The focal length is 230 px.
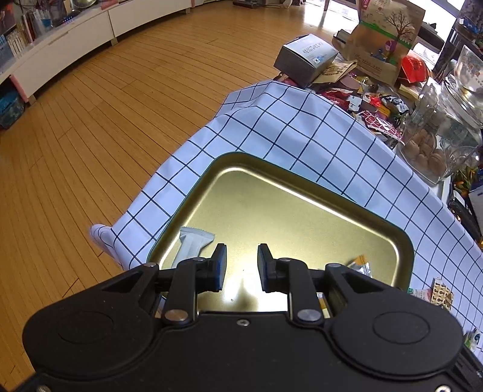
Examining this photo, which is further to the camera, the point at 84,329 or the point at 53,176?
the point at 53,176

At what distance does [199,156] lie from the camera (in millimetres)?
312

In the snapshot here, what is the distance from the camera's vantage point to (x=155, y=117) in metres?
0.75

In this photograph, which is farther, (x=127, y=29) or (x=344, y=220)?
(x=127, y=29)

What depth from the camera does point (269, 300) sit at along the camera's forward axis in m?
0.23

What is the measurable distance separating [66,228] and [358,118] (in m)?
0.80

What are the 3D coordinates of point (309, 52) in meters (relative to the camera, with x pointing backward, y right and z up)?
(-0.332, 0.115, 0.256)

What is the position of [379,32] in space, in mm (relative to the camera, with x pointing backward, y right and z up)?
(-328, 296, 359)

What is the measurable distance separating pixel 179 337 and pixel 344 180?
29.0 cm

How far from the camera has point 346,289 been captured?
71 millimetres

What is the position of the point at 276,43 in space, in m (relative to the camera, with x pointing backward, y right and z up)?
(-1.102, 0.188, 0.911)

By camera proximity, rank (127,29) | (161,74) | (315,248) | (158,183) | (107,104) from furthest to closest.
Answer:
(127,29) > (161,74) > (107,104) > (158,183) > (315,248)

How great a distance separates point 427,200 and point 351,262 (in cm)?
16.3

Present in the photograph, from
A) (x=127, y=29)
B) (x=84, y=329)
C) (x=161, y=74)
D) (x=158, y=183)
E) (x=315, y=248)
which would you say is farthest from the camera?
(x=127, y=29)

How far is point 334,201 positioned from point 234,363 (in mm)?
267

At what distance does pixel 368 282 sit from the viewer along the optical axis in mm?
74

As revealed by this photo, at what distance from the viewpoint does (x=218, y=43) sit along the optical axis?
1.06 m

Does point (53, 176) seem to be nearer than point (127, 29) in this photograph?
Yes

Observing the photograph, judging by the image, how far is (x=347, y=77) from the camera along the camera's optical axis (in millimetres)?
367

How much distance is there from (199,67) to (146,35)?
710 mm

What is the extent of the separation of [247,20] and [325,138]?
1569mm

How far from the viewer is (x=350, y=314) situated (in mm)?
56

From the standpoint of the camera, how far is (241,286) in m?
0.24
